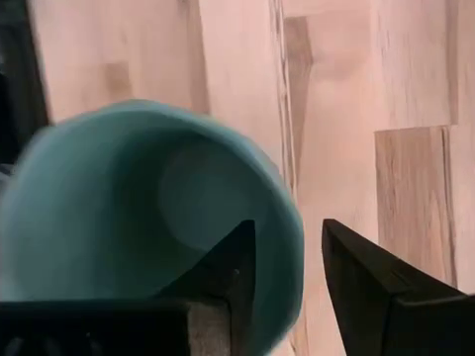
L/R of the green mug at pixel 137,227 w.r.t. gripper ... Left
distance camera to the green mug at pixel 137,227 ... 0.157 meters
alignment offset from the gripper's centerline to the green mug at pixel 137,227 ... Left by 0.071 meters, then down by 0.021 meters
